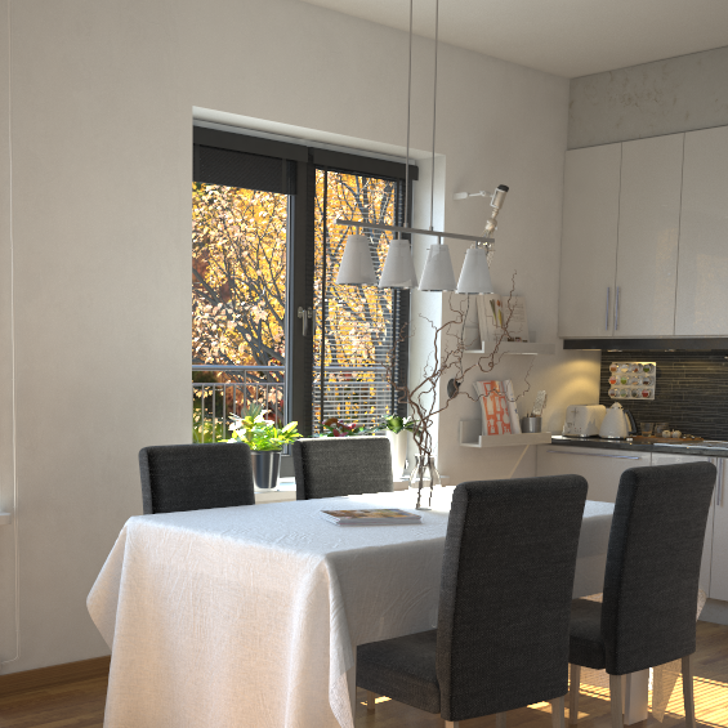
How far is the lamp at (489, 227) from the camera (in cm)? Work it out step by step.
Edge pixels: (489, 194), (489, 263)
Real span ≈ 33.9 cm
Span in the image = 263 - 194 = 69 px
Focal length ≈ 1140 px
Distance from the camera = focal length · real span / span in the image = 1140 · 33.9 / 69 = 560.1 cm
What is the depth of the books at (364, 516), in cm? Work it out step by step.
Edge pixels: (324, 518), (420, 516)
Real span ≈ 30.2 cm
Span in the image = √((420 - 324)² + (518 - 516)²) = 96 px
Distance from the camera = focal length · real span / span in the image = 1140 · 30.2 / 96 = 358.6 cm
